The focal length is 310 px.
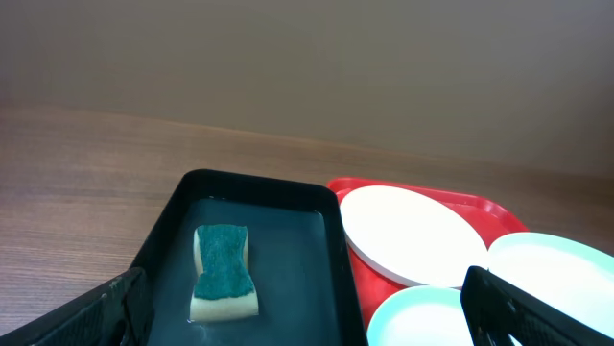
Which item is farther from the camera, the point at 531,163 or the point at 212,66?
the point at 531,163

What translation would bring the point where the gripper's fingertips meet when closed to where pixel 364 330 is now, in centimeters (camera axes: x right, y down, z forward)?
(4.4, 8.7, 14.4)

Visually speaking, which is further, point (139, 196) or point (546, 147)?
point (546, 147)

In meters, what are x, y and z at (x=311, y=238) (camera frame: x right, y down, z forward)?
(0.004, 0.076, 0.369)

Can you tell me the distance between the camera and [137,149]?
18.75 inches

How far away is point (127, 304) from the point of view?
83 millimetres

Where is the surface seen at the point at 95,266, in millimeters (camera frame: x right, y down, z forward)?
(-196, 85, 284)

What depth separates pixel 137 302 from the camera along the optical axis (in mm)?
88

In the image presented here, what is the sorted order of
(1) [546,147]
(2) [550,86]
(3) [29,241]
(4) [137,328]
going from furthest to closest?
(1) [546,147] → (2) [550,86] → (3) [29,241] → (4) [137,328]

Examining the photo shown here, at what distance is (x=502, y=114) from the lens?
63.7 cm

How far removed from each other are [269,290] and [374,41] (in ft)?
1.470

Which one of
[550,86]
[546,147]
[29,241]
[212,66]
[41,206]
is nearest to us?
[29,241]

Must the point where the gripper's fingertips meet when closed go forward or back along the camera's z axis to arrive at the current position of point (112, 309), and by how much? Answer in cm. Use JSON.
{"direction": "back", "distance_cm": 1.8}

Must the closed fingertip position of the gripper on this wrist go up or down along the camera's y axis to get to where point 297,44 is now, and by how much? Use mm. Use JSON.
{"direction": "up", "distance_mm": 256}

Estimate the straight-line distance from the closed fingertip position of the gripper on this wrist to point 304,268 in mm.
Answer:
242

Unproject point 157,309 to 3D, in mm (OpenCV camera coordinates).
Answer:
(-125, 113, 256)

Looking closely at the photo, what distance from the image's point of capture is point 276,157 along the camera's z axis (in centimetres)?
53.9

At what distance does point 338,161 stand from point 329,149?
4.8cm

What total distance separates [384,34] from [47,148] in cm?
54.9

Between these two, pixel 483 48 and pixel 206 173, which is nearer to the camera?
pixel 206 173

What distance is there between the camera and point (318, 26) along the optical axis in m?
0.522

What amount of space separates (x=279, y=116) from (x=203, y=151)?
0.165m

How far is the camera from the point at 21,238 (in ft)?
0.969

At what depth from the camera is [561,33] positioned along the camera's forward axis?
1.834ft

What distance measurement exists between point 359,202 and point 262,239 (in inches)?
5.99

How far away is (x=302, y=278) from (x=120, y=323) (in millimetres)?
248

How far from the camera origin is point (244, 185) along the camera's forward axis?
39.3 cm
